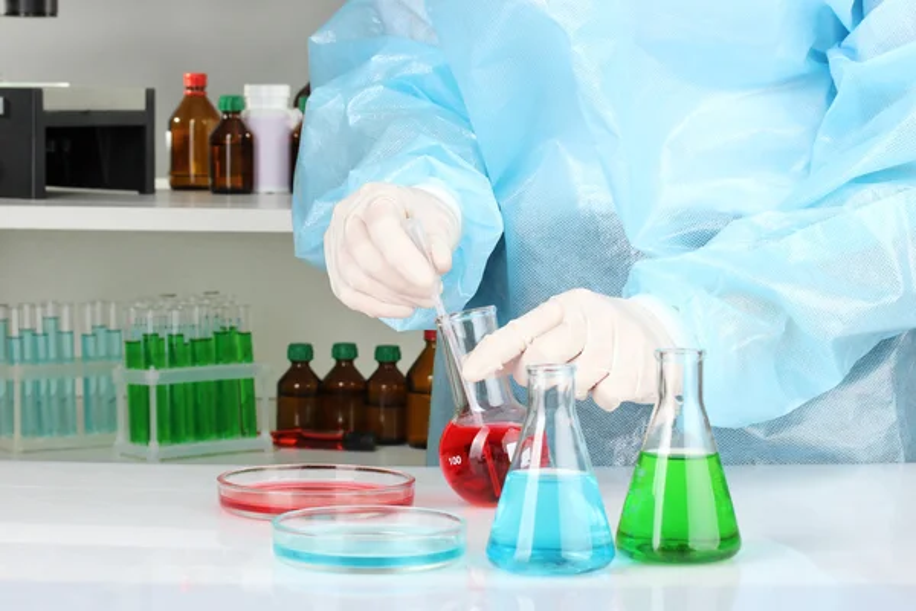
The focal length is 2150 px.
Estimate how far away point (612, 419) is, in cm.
151.1
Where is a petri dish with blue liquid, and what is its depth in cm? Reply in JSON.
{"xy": [368, 538], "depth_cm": 107.1}
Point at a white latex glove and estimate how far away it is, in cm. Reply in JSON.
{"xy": [583, 344], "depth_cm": 122.0}
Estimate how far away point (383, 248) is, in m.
1.32
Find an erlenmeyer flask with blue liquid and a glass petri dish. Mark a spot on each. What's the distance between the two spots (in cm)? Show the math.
Erlenmeyer flask with blue liquid: at (551, 489), depth ≈ 104.0 cm
Glass petri dish: at (310, 488), depth ≈ 121.4 cm
Offset in the image plane ≈ 12.9 cm
Depth offset = 121.4 − 104.0 = 17.4 cm
Distance = √(offset in the image plane² + depth offset²) = √(12.9² + 17.4²) = 21.7 cm
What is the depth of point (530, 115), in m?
1.50
